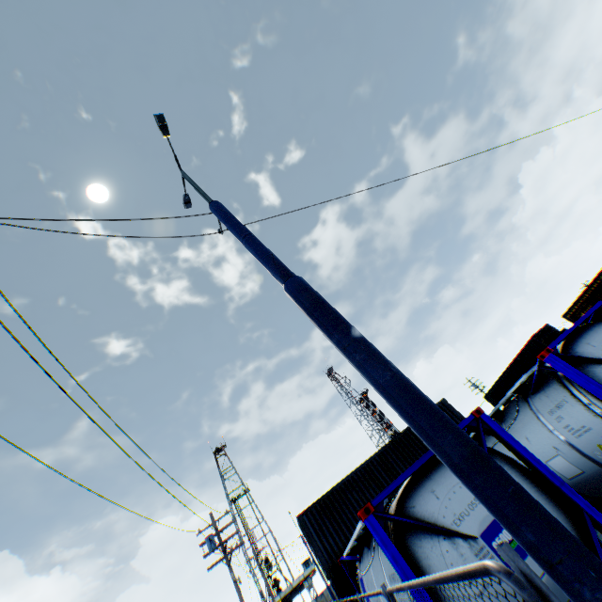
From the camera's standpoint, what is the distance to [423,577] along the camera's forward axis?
2521 millimetres

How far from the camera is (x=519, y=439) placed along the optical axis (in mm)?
8102

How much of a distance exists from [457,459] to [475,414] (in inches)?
157

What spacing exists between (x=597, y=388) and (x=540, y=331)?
1129 inches

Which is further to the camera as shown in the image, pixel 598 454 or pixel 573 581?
pixel 598 454

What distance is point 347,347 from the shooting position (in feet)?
10.0

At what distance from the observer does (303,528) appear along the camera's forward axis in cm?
1608

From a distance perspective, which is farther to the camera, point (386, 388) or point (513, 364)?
point (513, 364)

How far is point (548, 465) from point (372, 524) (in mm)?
6079

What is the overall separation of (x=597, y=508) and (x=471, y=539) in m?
6.49

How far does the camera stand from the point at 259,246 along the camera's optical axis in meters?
4.36

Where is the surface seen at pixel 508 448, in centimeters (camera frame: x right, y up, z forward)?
(365, -259, 529)

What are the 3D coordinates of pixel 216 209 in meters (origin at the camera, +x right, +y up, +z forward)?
(-1.47, 1.60, 5.26)

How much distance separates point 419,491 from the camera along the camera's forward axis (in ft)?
16.1

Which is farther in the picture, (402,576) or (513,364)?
(513,364)

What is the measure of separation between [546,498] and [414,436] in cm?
1590

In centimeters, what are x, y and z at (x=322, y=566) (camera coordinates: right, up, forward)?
(112, -1400, 1586)

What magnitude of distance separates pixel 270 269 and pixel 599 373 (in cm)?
718

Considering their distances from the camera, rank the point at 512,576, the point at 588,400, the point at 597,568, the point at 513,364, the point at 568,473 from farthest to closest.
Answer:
the point at 513,364, the point at 568,473, the point at 588,400, the point at 597,568, the point at 512,576

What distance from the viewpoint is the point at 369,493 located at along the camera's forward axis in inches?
675

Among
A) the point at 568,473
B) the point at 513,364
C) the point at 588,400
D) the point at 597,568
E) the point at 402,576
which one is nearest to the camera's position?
the point at 597,568

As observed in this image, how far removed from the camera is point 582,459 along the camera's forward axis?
22.2 ft

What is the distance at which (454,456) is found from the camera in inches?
90.2
